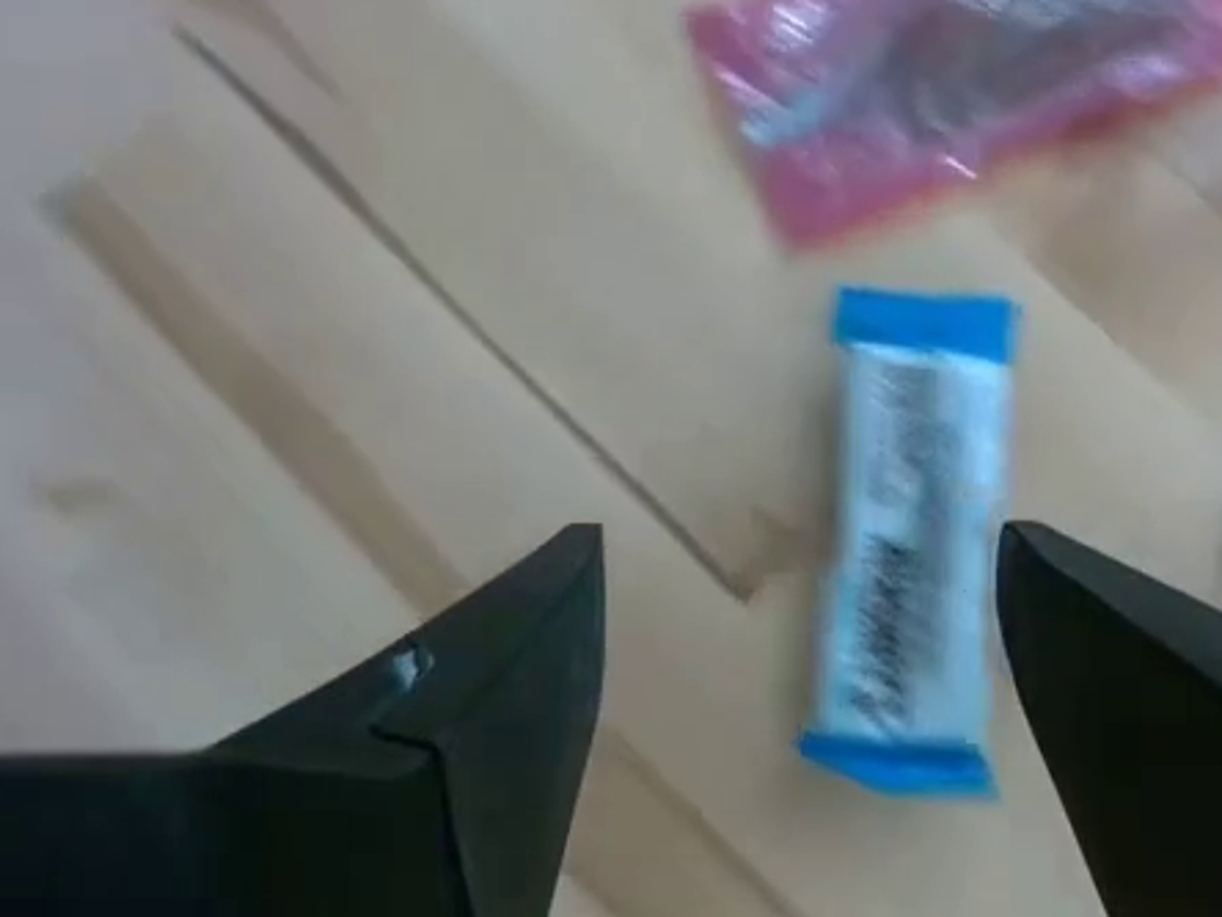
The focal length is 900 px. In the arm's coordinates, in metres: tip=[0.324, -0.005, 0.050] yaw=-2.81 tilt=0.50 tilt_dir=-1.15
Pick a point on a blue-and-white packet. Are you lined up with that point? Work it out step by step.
Blue-and-white packet: pixel (901, 711)
Where the gripper would land: (815, 563)
Gap right in the picture ≈ 0.015 m
Gap up in the picture ≈ -0.025 m
Picture right, in the arm's axes = (cos(yaw), sin(yaw)) = (cos(-2.81), sin(-2.81)) = (-0.946, -0.326)
Picture up, in the arm's axes = (-sin(yaw), cos(yaw)) = (0.326, -0.946)
Move = gap right * picture right + gap up * picture up = 0.015 * (-0.946, -0.326) + (-0.025) * (0.326, -0.946) = (-0.022, 0.019) m
New position = tip + move = (0.324, -0.005) + (-0.022, 0.019) = (0.302, 0.014) m
Length of the move = sqrt((-0.022)^2 + 0.019^2) = 0.029 m
Lined up (within 0.02 m)? 0.029 >= 0.02, so no
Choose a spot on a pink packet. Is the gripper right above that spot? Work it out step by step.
Pink packet: pixel (945, 48)
Where the gripper would land: (815, 563)
Gap right in the picture ≈ 0.028 m
Gap up in the picture ≈ 0.105 m
Picture right, in the arm's axes = (cos(yaw), sin(yaw)) = (cos(-2.81), sin(-2.81)) = (-0.946, -0.326)
Picture up, in the arm's axes = (-sin(yaw), cos(yaw)) = (0.326, -0.946)
Move = gap right * picture right + gap up * picture up = 0.028 * (-0.946, -0.326) + 0.105 * (0.326, -0.946) = (0.008, -0.108) m
New position = tip + move = (0.324, -0.005) + (0.008, -0.108) = (0.332, -0.113) m
Length of the move = sqrt(0.008^2 + (-0.108)^2) = 0.108 m
Lined up (within 0.02 m)? 0.108 >= 0.02, so no
